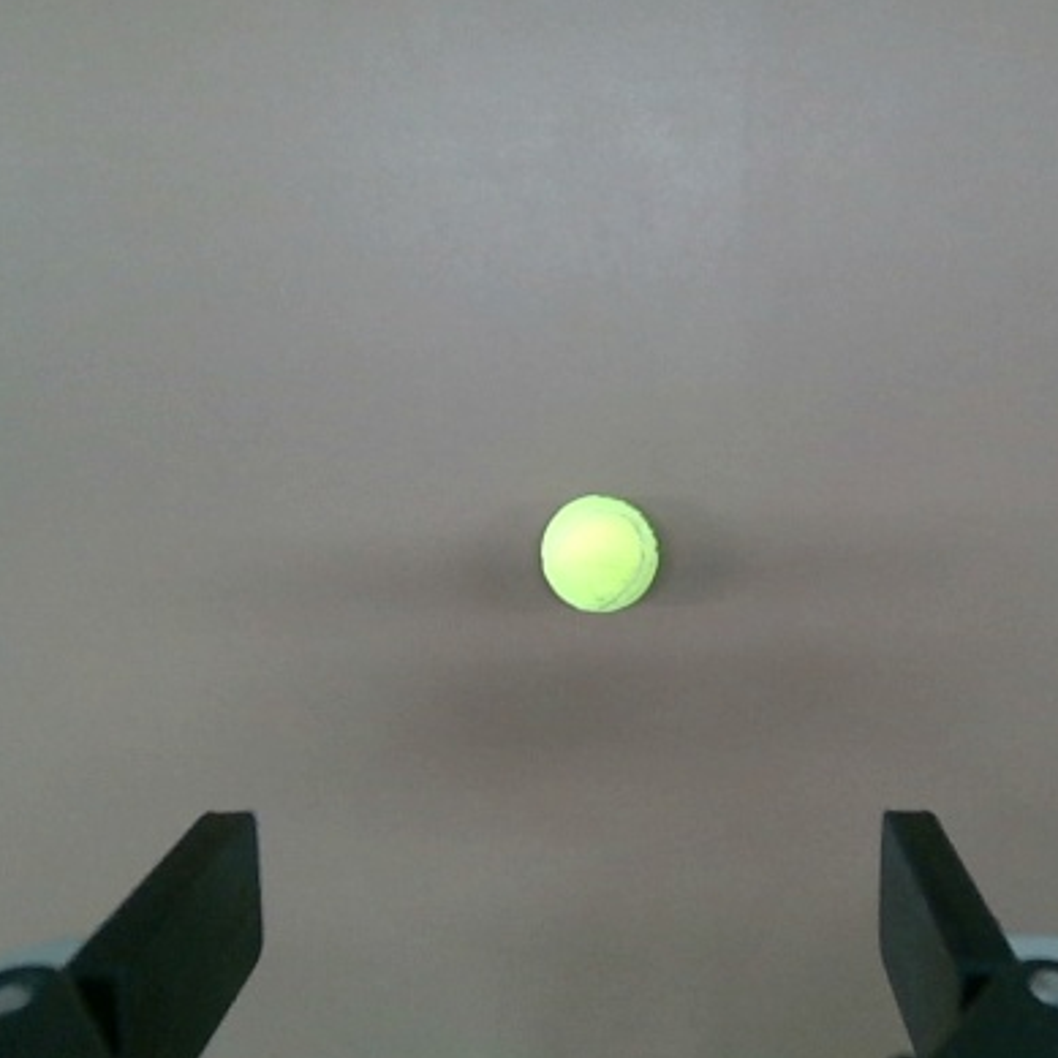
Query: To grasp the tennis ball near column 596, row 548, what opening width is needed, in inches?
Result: ~2.5in
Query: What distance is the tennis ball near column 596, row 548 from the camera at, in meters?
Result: ~0.583m
